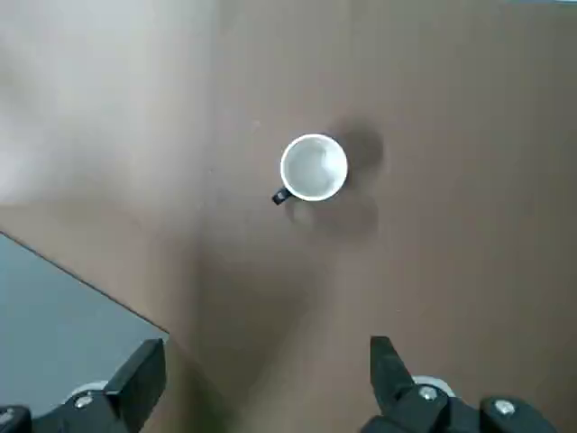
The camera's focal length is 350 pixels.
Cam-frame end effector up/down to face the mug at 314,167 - up
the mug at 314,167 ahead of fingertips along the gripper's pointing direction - 436 millimeters
